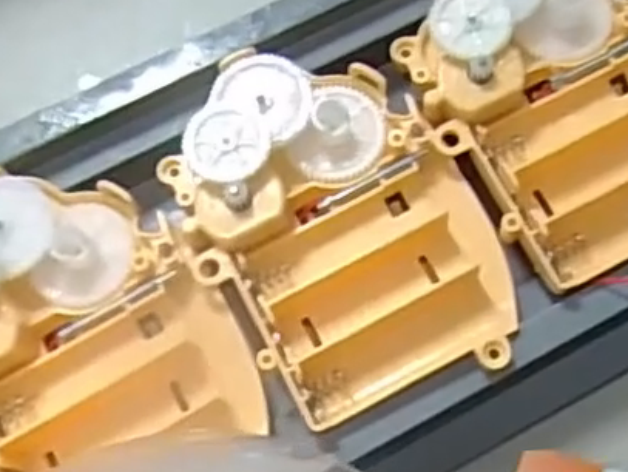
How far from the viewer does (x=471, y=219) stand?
25.3cm

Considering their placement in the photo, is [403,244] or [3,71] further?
[3,71]

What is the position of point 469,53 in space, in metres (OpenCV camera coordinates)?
(0.042, -0.049, 0.247)

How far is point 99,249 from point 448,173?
0.316 ft

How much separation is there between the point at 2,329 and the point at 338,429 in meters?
0.087

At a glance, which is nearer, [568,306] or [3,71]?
[568,306]

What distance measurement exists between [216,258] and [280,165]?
0.031m

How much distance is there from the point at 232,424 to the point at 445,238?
0.075 meters

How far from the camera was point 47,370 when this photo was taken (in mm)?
243

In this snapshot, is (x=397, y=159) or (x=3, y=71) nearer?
(x=397, y=159)

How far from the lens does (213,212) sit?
0.242m

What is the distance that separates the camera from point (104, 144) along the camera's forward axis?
0.262 m

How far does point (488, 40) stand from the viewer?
9.80 inches

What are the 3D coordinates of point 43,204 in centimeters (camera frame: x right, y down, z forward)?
(-7.0, -0.8, 24.4)

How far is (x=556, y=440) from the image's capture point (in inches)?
10.94

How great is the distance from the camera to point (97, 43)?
0.319 metres

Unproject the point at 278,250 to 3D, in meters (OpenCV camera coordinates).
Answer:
(-0.009, 0.004, 0.251)

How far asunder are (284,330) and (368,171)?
4.8 centimetres

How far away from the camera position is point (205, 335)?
0.811ft

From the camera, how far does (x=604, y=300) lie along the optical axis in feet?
0.799

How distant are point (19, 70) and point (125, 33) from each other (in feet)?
0.123
